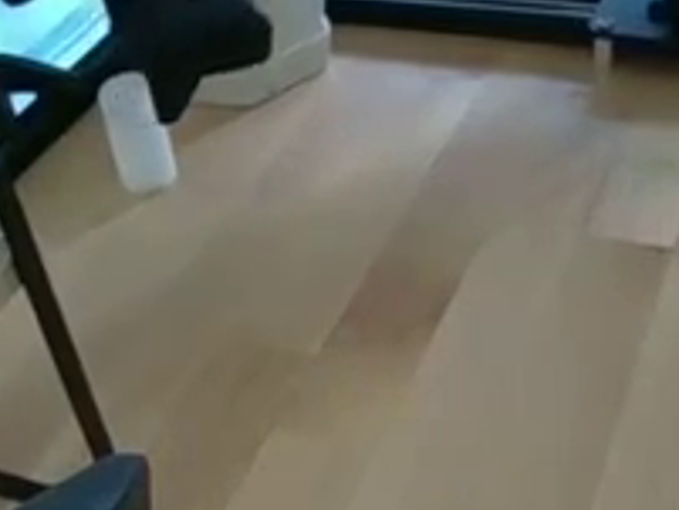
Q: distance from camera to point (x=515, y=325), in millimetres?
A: 522 mm.
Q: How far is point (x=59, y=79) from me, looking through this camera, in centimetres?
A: 71.5 cm.
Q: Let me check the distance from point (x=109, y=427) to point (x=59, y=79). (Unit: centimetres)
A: 30.1 cm.
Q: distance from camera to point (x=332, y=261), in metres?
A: 0.575 m.
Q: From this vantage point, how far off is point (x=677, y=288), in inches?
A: 20.9 in.
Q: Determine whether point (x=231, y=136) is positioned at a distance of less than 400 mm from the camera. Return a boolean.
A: False
